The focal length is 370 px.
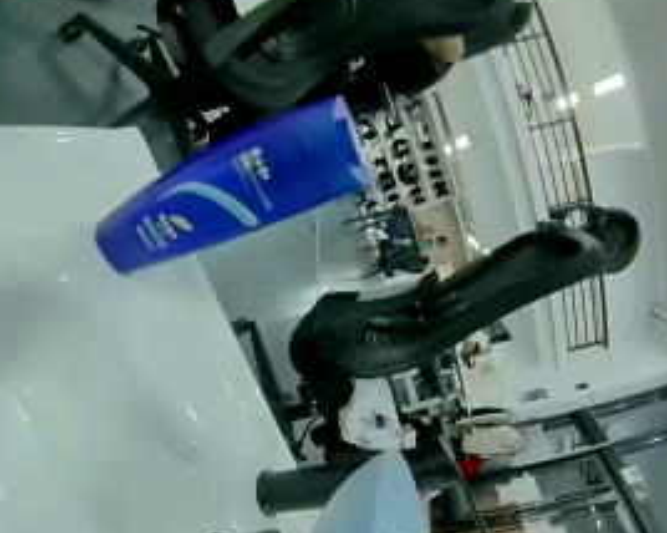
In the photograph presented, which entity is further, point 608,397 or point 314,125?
point 608,397

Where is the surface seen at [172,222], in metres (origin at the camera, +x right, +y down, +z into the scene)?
(-0.095, -0.029, 0.217)

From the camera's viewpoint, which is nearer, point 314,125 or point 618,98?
point 314,125

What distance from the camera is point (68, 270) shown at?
205mm

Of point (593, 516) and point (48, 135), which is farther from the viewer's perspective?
point (593, 516)

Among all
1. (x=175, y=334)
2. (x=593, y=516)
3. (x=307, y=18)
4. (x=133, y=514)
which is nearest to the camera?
(x=133, y=514)

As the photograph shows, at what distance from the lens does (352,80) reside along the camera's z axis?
1051 mm

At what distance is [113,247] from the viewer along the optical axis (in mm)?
228

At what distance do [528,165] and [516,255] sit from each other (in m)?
5.322

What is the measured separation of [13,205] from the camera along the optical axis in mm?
180

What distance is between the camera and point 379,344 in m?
0.781

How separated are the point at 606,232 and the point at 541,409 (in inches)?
211.82

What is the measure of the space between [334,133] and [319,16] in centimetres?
79.2

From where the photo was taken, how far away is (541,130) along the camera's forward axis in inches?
209.36

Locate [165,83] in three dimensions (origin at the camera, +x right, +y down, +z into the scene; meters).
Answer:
(-0.480, -0.561, 1.044)

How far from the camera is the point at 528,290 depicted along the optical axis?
0.681m

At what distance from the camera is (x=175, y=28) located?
2.585ft

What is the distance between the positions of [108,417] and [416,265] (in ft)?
15.014

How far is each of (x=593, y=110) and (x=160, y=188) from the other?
673.1 centimetres

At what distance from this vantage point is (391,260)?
4.657 metres

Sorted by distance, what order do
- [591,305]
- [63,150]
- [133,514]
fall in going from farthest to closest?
[591,305] > [63,150] > [133,514]

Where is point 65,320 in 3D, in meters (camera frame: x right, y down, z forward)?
(-0.162, 0.026, 0.195)

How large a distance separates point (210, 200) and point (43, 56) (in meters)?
1.045
